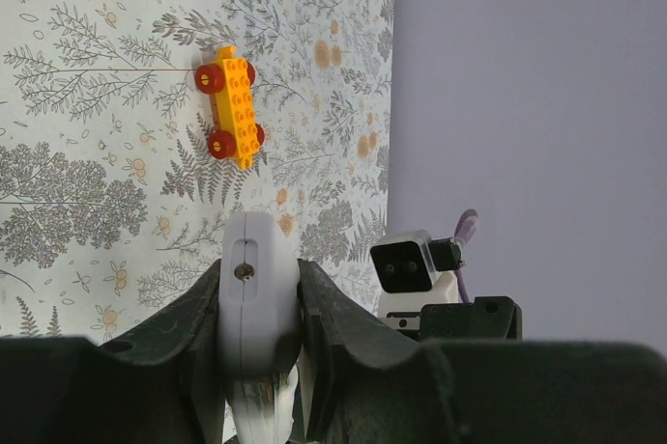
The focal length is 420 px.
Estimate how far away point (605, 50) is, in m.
0.597
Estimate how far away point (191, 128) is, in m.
0.402
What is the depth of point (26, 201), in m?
0.290
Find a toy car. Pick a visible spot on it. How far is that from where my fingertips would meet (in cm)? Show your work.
Where the fingertips would meet: at (269, 269), depth: about 14.9 cm
Toy car: at (223, 77), depth: about 39.5 cm
Forward = object depth - fingertip depth = 39.5 - 14.9 = 24.6 cm
Right of the fingertips: about -4.7 cm
Down from the fingertips: about -15.1 cm
Distance = sqrt(forward^2 + right^2 + down^2) = sqrt(24.6^2 + (-4.7)^2 + (-15.1)^2) = 29.2 cm
